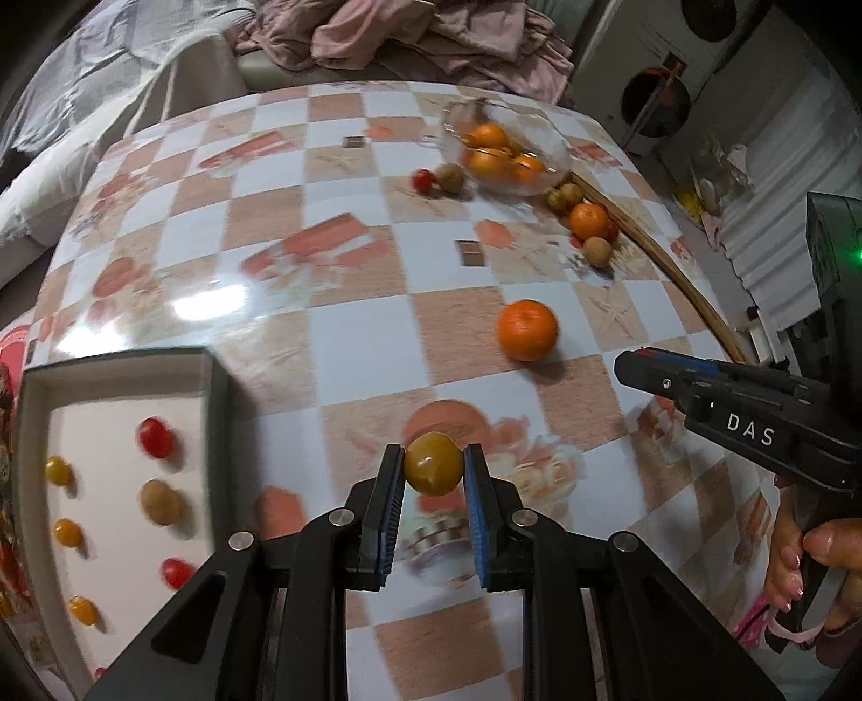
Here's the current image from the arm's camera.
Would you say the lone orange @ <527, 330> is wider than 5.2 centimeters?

No.

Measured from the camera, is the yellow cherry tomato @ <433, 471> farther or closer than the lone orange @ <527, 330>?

Closer.

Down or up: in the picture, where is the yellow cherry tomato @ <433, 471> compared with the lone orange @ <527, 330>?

Down.

